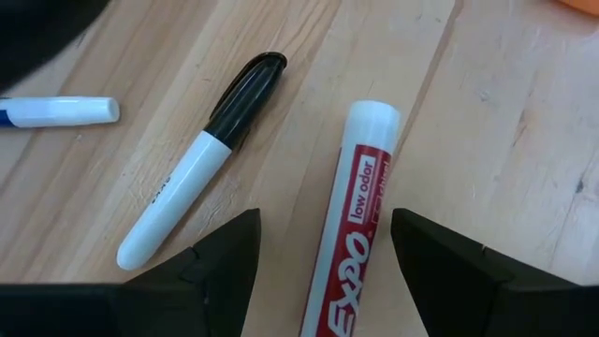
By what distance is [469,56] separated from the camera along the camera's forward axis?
117 millimetres

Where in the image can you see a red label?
(360,225)

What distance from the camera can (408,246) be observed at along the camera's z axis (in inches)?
3.71

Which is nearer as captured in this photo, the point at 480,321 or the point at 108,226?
the point at 480,321

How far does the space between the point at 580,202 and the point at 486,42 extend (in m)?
0.07

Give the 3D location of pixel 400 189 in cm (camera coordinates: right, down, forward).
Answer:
(3.6, 0.7, 10.9)

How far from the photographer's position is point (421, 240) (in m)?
0.09

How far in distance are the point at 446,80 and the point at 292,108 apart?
0.06 metres

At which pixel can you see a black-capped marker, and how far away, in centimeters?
[183,183], 9.4 centimeters

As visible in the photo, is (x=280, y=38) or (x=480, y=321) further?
(x=280, y=38)

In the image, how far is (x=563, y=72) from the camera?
0.394ft

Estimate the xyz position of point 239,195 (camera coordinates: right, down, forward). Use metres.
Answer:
(-0.021, 0.008, 0.104)

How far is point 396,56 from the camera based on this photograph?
4.51 inches

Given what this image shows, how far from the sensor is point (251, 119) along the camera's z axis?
102 millimetres

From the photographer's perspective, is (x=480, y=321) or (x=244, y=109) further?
(x=244, y=109)

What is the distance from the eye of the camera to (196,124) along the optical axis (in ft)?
0.34

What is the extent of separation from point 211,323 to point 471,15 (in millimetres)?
139

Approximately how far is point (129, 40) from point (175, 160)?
0.151 ft

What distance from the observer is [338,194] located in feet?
0.31
